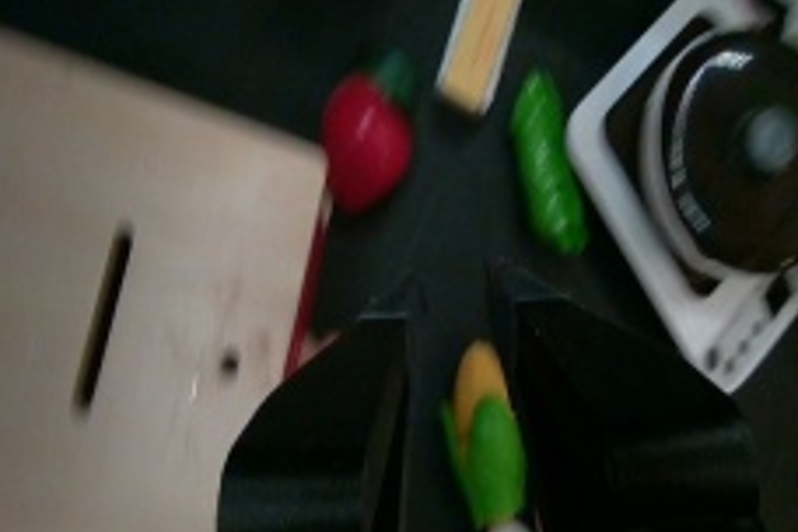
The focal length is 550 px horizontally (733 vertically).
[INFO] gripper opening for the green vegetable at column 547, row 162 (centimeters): 2.7
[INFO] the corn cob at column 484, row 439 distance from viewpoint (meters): 0.294
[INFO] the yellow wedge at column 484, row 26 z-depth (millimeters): 334
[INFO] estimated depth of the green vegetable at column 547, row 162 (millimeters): 334
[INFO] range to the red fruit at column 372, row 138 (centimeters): 29.6
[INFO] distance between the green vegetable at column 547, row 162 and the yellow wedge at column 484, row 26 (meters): 0.073
